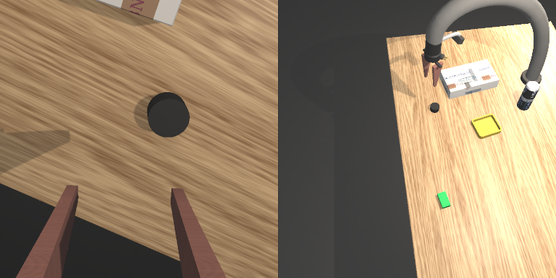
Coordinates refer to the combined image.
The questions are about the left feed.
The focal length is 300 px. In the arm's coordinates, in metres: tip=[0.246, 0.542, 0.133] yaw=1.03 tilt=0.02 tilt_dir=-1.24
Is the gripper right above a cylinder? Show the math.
Cylinder: at (168, 114)
Spot straight below the gripper: (128, 111)
Error right in the image: about 0.036 m
Error up in the image: about 0.006 m
Image right, in the arm's axes = (cos(yaw), sin(yaw)) = (cos(1.03), sin(1.03)) = (0.515, 0.857)
Image up, in the arm's axes = (-sin(yaw), cos(yaw)) = (-0.857, 0.515)
Move = error right * image right + error up * image up = 0.036 * (0.515, 0.857) + 0.006 * (-0.857, 0.515) = (0.013, 0.034) m
New position = tip + move = (0.246, 0.542) + (0.013, 0.034) = (0.259, 0.576) m
Distance to move = sqrt(0.013^2 + 0.034^2) = 0.036 m
Lined up (within 0.02 m)? 0.036 >= 0.02, so no
